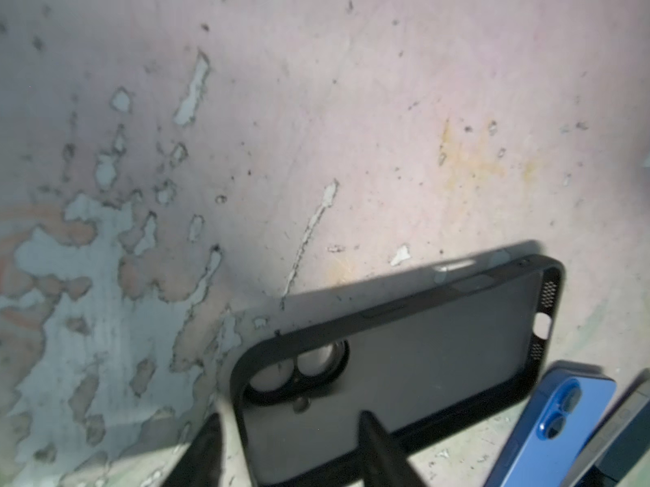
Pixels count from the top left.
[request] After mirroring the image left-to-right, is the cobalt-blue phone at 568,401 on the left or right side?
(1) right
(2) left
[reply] 2
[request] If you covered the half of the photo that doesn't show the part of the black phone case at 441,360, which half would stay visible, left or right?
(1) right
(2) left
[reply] 1
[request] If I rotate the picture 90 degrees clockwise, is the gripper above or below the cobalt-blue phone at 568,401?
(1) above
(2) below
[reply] 1
